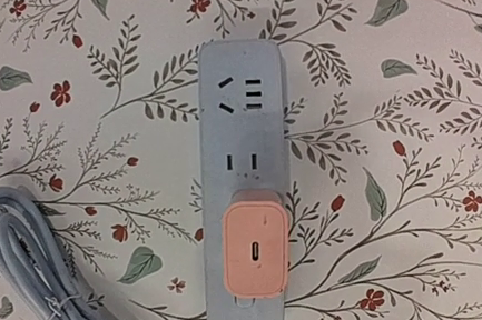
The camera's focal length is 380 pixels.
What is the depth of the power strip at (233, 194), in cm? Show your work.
True size ≈ 4.3 cm
Endpoints: (203, 196), (285, 193)
Size in pixels = sqrt((285 - 203)^2 + (196 - 193)^2) = 82 px
Distance from the camera = focal length * true size / size in pixels = 380 * 4.3 / 82 = 19.9 cm
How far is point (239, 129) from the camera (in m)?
0.195
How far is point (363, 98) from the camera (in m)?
0.213
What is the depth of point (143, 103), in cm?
22.9
